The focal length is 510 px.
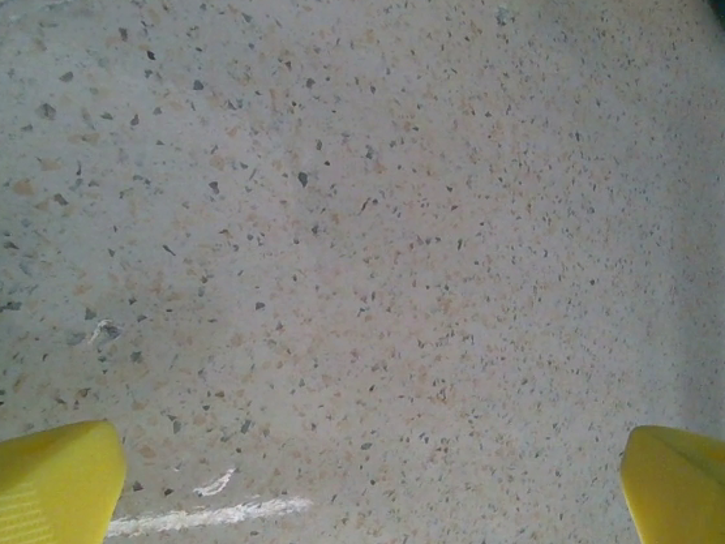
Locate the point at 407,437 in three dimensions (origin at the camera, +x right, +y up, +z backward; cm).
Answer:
(1.7, -6.1, -18.8)

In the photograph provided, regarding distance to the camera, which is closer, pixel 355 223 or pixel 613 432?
pixel 355 223

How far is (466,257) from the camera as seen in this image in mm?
200

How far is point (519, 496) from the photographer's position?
0.23 meters

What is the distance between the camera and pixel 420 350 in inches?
7.41

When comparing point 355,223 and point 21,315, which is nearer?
point 21,315

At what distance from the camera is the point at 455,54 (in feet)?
0.62

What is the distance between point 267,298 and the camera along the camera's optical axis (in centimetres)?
14.9

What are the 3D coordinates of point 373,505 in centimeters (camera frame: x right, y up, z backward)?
(0.4, -8.2, -18.0)

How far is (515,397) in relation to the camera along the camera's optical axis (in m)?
0.23

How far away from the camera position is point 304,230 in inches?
6.07

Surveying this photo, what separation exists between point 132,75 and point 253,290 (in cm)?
6.3

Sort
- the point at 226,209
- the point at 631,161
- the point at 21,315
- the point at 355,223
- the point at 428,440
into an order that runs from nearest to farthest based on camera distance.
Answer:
the point at 21,315, the point at 226,209, the point at 355,223, the point at 428,440, the point at 631,161

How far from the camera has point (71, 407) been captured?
11.9cm

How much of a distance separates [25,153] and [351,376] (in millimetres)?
110

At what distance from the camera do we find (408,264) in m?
0.18

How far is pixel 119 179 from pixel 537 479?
223 mm

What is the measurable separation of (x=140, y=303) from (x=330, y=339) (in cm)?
6.0

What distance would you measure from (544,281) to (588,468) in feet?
0.38

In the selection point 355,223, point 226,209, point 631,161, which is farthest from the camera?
point 631,161

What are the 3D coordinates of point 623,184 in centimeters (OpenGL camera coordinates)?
(14.2, 4.8, -27.4)

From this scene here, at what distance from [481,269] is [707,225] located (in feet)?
0.80

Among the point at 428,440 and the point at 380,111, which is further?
the point at 428,440
